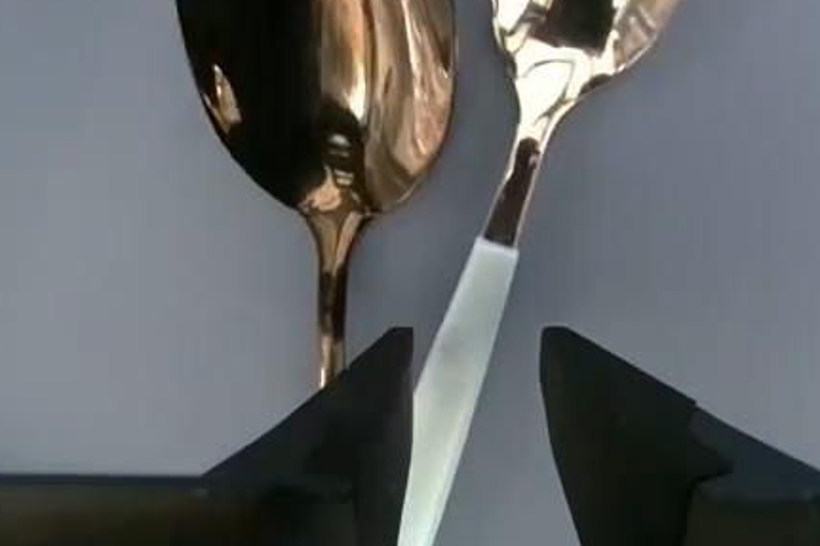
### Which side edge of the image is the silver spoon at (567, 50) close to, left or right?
right

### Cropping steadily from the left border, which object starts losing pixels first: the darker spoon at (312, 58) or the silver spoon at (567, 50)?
the darker spoon

